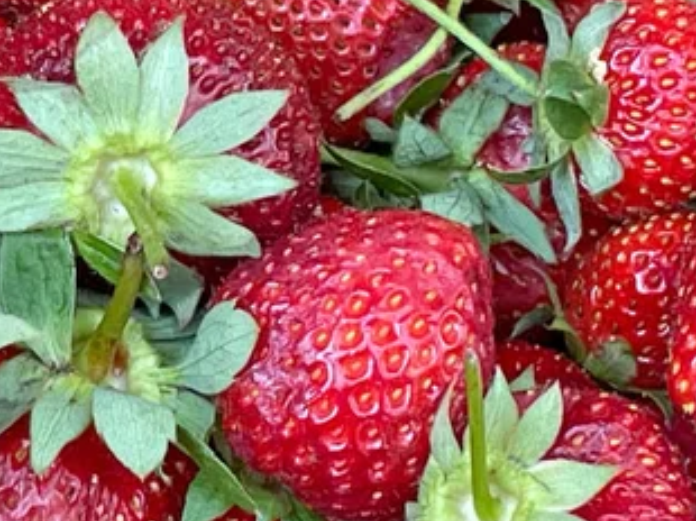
Please determine how far apart the red strawberry at 355,355 and the green calyx leaf at 122,156 are.
A: 3cm
B: 5cm
A
Find the depth of the green calyx leaf at 122,156.
A: 93cm
B: 29cm
C: 165cm
D: 52cm
B
Depth estimate for the red strawberry at 355,355, please.
A: 59cm
B: 28cm
B
Need depth of point 205,21 from the camera.
A: 66cm
B: 30cm
B
